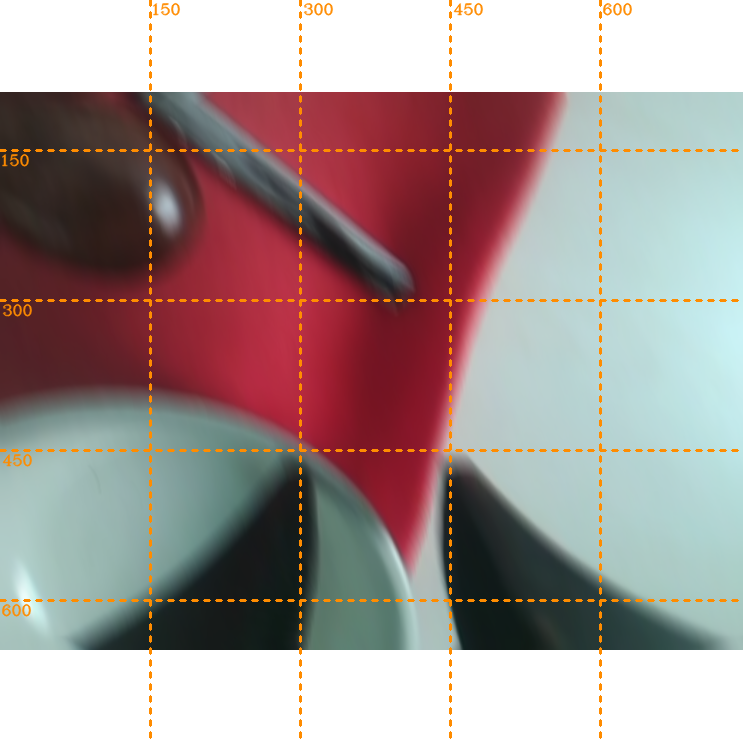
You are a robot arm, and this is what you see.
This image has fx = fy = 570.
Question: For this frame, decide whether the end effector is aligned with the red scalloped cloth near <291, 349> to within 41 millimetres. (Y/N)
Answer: Y

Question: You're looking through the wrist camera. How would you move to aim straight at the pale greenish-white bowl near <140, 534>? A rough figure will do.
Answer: That's 67 millimetres left and 34 millimetres down.

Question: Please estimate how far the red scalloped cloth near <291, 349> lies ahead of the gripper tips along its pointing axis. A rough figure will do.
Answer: Roughly 53 millimetres.

